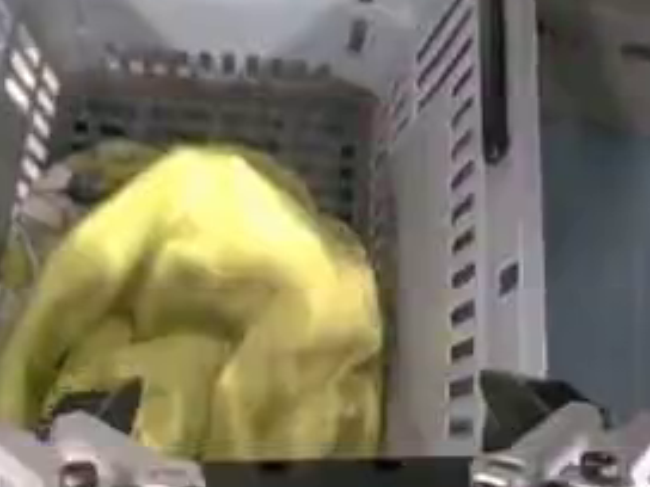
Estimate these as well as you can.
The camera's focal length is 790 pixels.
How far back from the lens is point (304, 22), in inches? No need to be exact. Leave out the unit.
21

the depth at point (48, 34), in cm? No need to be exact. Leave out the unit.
54

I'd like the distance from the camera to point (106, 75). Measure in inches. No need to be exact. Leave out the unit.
24

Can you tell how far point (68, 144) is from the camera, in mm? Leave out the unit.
580

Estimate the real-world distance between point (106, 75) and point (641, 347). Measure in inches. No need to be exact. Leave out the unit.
18

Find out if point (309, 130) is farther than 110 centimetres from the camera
No.

